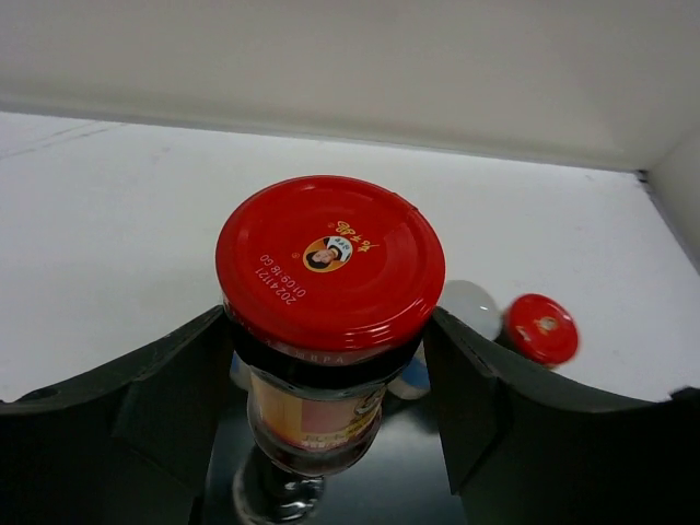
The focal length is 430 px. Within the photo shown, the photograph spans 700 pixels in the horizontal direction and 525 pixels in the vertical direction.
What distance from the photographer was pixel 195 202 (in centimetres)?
52.3

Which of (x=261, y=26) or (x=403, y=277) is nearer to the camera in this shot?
(x=403, y=277)

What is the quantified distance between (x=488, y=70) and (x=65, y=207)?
572mm

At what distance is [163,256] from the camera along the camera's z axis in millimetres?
474

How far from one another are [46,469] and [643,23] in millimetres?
745

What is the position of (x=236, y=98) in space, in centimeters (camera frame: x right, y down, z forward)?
(-14.9, -24.0, 60.2)

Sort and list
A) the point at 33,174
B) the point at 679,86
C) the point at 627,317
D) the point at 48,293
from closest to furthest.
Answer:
the point at 48,293, the point at 33,174, the point at 627,317, the point at 679,86

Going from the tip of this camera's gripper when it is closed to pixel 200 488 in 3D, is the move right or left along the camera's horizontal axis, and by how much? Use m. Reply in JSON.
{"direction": "left", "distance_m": 0.033}

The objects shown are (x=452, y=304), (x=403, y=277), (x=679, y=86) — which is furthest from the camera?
(x=679, y=86)

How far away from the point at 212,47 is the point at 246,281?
1.732ft

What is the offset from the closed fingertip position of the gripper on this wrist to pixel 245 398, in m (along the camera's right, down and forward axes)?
(-0.088, 0.108, 0.260)

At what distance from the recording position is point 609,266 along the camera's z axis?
0.614 meters

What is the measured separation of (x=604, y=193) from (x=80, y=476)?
822 millimetres

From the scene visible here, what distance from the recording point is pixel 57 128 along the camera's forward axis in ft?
1.789

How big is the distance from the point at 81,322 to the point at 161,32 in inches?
14.01

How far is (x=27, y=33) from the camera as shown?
50.5cm

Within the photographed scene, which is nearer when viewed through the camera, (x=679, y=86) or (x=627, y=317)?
(x=627, y=317)

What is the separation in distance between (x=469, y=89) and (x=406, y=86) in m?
0.095

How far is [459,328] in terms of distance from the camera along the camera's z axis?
0.380 ft

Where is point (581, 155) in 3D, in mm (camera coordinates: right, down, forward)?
(422, -199, 745)

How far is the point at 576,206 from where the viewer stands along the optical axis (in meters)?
0.675

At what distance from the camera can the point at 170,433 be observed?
0.301ft

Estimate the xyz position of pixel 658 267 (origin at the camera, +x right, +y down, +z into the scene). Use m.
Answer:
(0.478, -0.002, 0.635)

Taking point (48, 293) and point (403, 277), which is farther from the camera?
point (48, 293)

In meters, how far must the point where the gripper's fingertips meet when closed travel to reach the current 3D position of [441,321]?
0.042

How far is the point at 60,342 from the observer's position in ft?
1.316

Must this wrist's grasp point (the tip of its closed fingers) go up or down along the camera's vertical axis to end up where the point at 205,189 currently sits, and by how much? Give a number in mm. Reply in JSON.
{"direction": "up", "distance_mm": 116}
